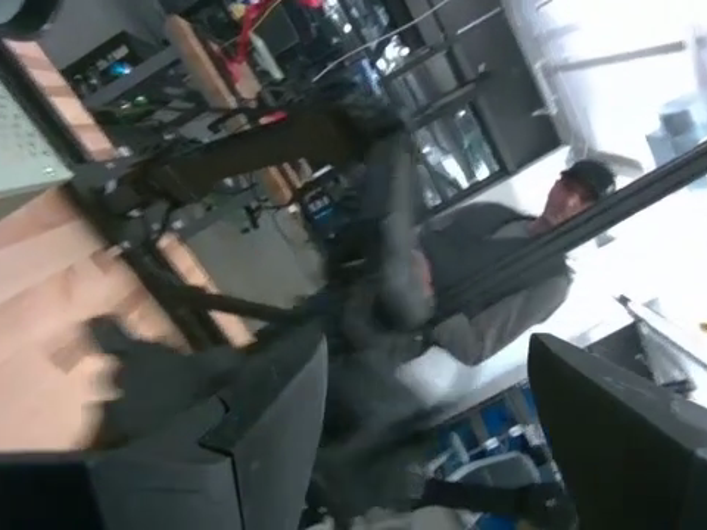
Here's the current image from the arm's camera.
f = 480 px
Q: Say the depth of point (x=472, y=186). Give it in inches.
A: 169.1
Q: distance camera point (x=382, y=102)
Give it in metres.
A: 0.466
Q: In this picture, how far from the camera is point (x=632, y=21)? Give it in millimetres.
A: 3105
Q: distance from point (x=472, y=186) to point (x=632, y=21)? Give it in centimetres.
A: 172.8
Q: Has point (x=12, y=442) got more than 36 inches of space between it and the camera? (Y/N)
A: N
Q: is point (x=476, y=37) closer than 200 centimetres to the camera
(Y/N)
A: N
